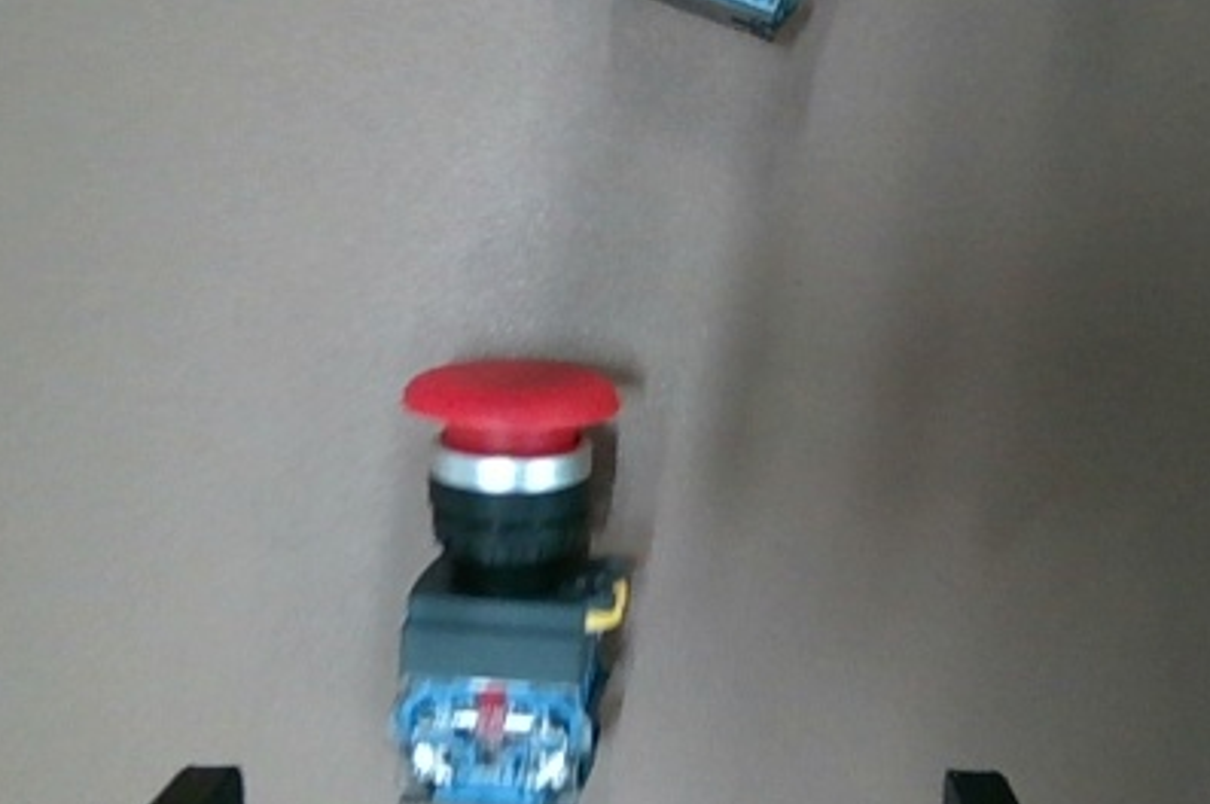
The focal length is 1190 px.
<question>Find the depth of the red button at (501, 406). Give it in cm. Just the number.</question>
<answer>19.7</answer>
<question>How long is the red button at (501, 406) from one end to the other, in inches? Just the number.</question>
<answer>1.4</answer>
